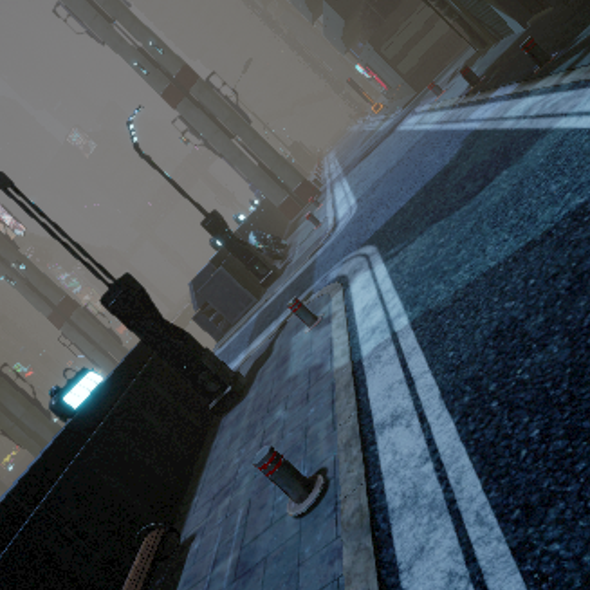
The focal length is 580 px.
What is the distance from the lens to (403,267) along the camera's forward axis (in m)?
8.69

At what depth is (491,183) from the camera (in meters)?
8.57

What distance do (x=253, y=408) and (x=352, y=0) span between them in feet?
86.2

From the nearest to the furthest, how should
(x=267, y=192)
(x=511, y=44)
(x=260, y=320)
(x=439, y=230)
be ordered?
(x=439, y=230), (x=260, y=320), (x=511, y=44), (x=267, y=192)

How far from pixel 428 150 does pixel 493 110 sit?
2.57m

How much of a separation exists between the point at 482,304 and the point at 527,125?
480cm

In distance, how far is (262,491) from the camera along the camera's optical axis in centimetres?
620

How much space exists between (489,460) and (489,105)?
35.8ft

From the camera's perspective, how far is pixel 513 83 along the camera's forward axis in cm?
1270

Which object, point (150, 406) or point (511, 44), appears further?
point (511, 44)

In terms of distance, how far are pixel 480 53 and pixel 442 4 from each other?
6.81ft

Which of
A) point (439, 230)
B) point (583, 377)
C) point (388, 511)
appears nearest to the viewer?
point (583, 377)

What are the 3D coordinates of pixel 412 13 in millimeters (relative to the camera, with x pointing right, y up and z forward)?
(5255, 13376, 29815)

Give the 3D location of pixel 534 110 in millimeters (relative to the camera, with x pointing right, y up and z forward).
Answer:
(3531, 2771, 9775)

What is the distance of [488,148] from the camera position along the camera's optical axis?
10.2 meters

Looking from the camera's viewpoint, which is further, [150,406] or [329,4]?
[329,4]

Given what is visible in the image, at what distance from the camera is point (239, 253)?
18.6m

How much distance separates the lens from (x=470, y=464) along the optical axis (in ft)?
13.0

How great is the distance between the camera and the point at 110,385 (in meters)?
9.08

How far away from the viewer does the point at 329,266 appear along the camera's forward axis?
13395 millimetres

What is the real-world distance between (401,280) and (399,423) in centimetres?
346

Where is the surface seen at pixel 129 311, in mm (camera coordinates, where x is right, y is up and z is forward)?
(-2938, -300, 9739)

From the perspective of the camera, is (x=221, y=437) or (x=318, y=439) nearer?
(x=318, y=439)
